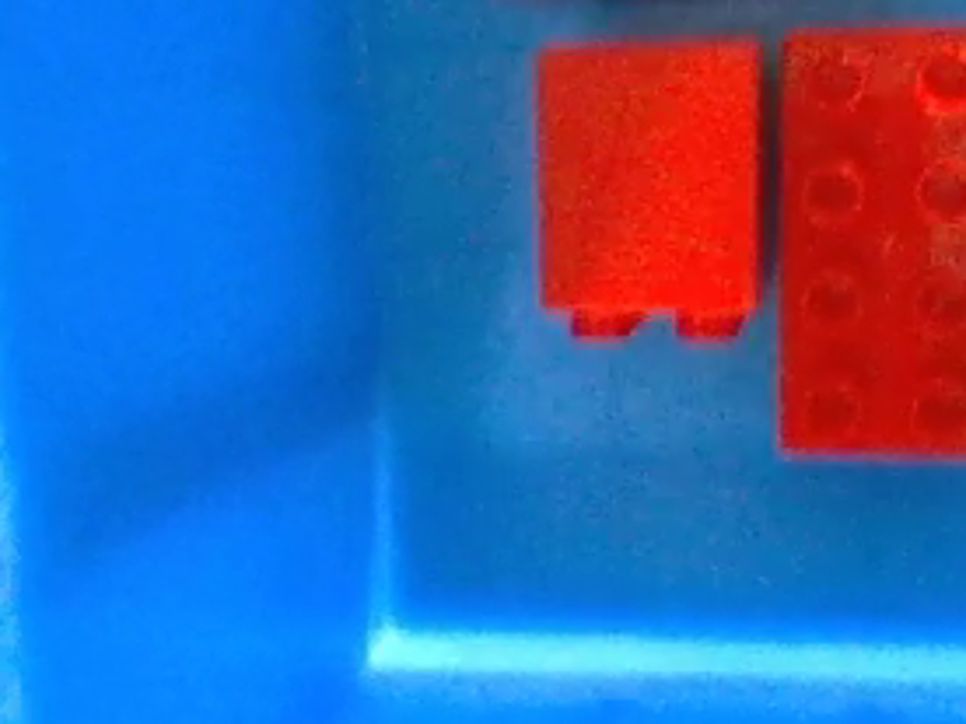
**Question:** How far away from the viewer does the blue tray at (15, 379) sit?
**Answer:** 0.137 m

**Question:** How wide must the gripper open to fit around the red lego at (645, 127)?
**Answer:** 0.031 m

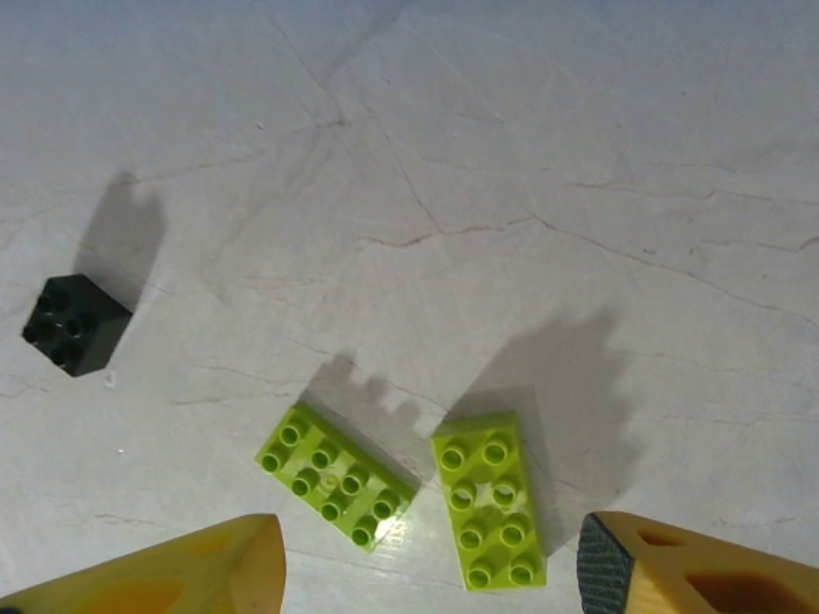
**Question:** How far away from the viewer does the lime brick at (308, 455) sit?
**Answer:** 0.242 m

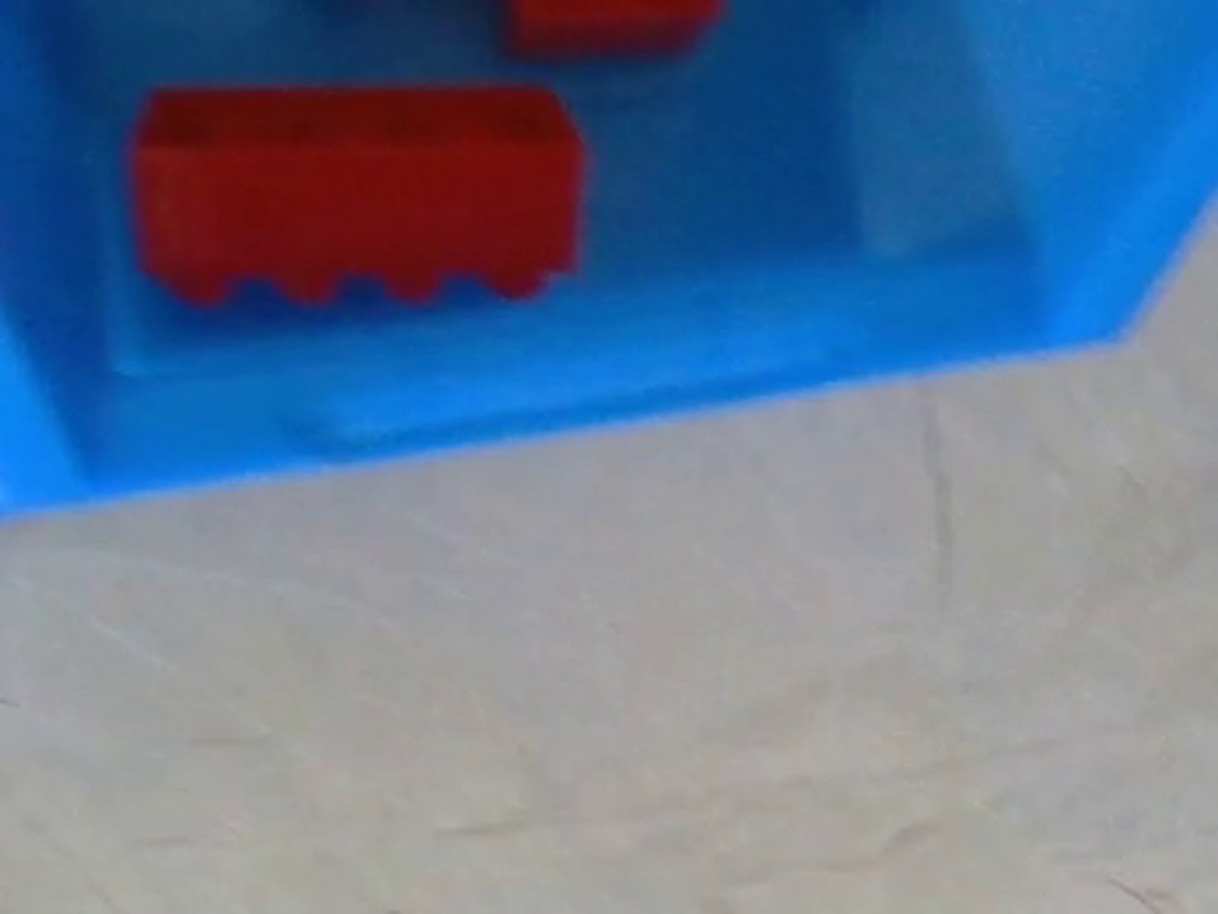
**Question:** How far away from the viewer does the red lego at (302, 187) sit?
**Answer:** 0.194 m

